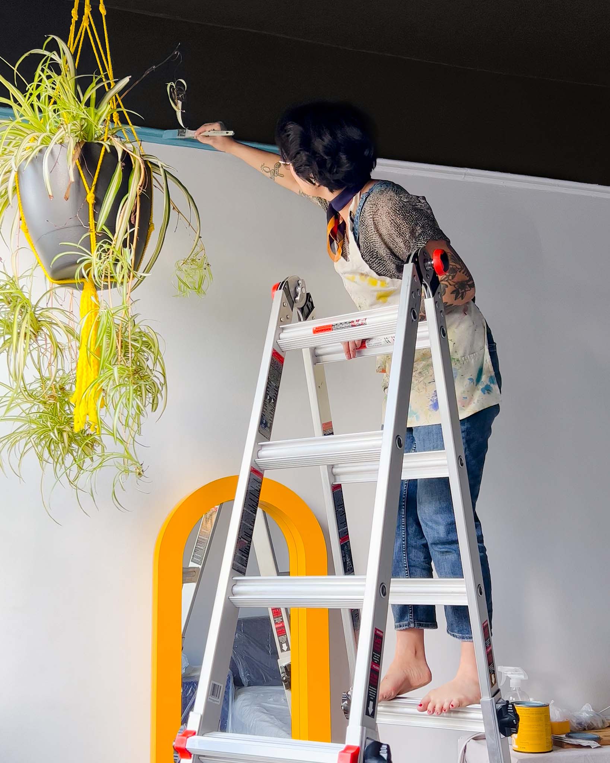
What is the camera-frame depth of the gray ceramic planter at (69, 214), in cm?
157.0
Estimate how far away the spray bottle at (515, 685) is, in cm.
212.9
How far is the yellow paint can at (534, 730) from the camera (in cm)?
191.4
